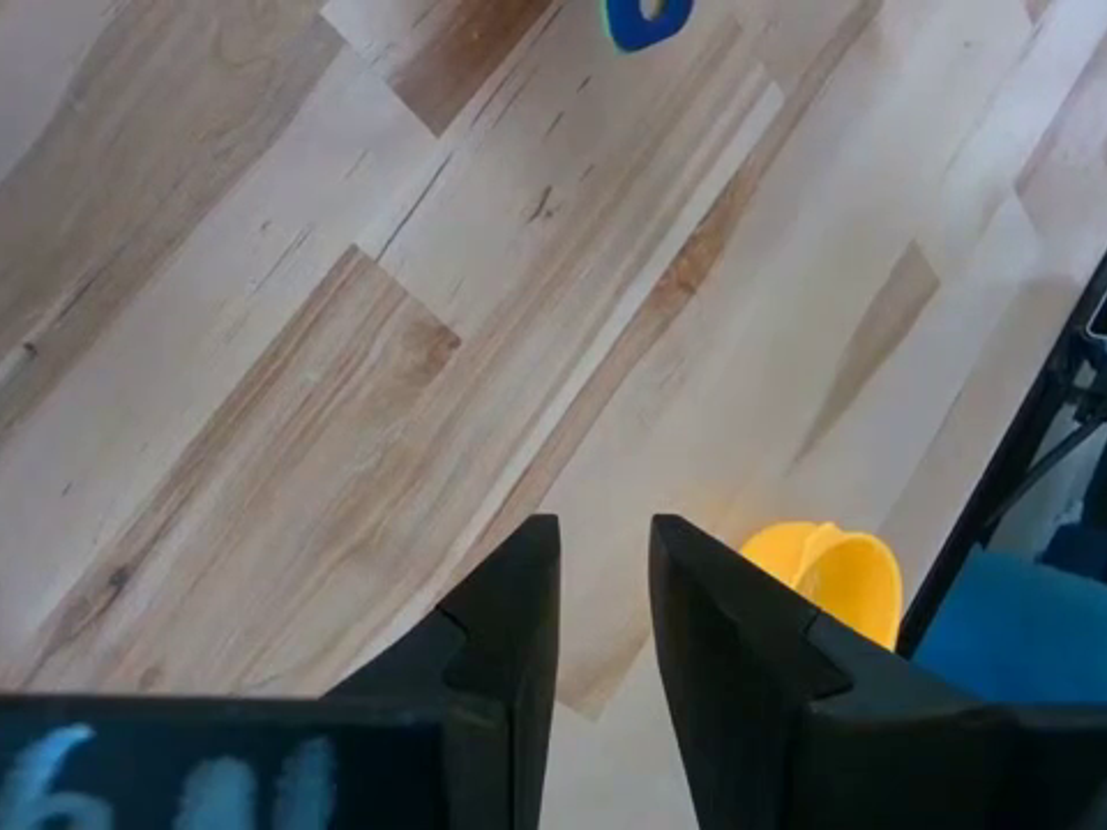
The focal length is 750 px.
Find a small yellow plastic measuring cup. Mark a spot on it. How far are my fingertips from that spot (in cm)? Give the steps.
Where the fingertips would meet: at (613, 552), depth ≈ 11.0 cm
Small yellow plastic measuring cup: at (833, 563), depth ≈ 29.1 cm
Ahead = object depth - fingertip depth = 29.1 - 11.0 = 18.1 cm
Right of the fingertips ≈ 10.3 cm
Down from the fingertips ≈ 3.7 cm
Total distance = sqrt(ahead^2 + right^2 + down^2) = sqrt(18.1^2 + 10.3^2 + 3.7^2) = 21.2 cm
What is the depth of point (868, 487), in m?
0.341
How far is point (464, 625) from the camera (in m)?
0.070
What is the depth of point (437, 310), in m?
0.224
